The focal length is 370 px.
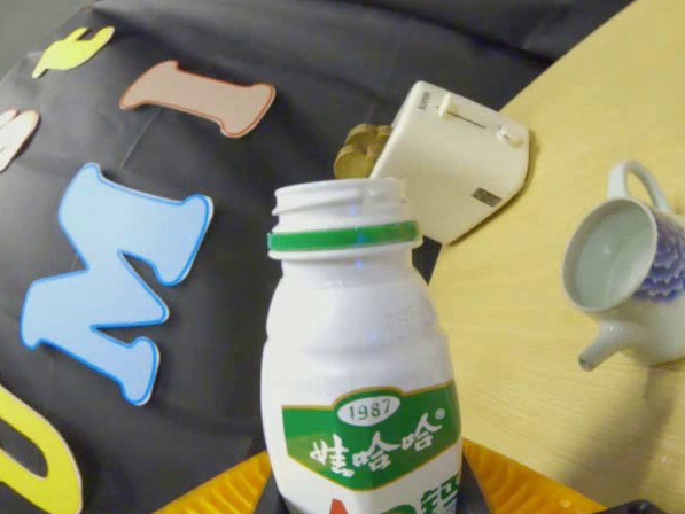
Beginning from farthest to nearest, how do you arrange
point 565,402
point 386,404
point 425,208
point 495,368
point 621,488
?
point 425,208, point 495,368, point 565,402, point 621,488, point 386,404

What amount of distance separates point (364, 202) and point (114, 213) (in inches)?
23.39

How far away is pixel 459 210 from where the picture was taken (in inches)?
16.98

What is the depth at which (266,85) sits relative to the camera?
615mm

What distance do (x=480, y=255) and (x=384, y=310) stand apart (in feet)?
1.255

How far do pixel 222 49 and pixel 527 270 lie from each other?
29.83 inches

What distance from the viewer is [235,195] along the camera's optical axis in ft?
1.820

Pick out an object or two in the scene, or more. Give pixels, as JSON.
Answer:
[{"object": "white teapot", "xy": [678, 270]}, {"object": "white water bottle", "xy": [363, 348]}]

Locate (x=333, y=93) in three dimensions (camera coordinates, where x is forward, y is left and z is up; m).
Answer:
(0.615, 0.021, 0.343)

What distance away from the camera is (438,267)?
0.556m

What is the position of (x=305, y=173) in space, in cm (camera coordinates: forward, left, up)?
(57.2, 5.9, 15.1)

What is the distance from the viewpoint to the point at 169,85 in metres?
0.612

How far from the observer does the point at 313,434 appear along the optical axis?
7.7 cm

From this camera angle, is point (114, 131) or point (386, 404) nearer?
point (386, 404)

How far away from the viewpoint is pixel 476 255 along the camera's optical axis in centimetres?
44.1

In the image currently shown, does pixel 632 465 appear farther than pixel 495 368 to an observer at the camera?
No

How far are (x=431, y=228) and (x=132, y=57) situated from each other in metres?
0.810

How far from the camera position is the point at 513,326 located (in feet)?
0.981
